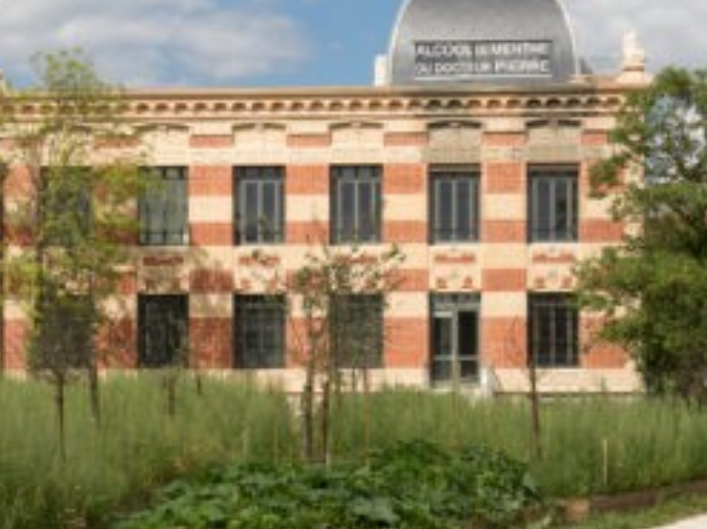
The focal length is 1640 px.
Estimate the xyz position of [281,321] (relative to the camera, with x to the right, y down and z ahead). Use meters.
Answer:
(-2.21, 1.75, 50.31)

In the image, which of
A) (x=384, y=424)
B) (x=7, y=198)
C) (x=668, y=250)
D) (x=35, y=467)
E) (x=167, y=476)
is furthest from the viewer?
(x=7, y=198)

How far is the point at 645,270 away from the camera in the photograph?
36.7 m

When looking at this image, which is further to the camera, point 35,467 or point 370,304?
point 370,304

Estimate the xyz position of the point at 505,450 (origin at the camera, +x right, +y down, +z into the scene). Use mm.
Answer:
(1946, 2392, 21290)

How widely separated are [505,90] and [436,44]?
10.2 ft

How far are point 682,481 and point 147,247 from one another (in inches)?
1195

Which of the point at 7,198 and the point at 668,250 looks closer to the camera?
the point at 668,250

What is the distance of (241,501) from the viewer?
16.2m

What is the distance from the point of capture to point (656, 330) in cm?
3663

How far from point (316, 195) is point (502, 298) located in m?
6.53

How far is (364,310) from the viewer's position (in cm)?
3466

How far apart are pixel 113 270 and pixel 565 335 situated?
13.9 metres

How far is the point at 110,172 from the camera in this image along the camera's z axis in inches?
1902

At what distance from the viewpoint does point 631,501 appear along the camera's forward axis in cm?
2083

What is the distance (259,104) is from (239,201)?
3.10 metres

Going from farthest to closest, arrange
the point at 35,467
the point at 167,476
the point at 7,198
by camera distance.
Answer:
the point at 7,198 → the point at 167,476 → the point at 35,467

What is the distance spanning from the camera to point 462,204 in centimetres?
5096

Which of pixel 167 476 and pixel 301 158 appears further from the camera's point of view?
pixel 301 158

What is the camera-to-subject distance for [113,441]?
60.8 ft

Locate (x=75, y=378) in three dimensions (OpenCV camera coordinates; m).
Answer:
(-4.39, 1.81, 25.77)

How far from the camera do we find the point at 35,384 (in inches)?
900

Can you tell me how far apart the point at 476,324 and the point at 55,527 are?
35599mm
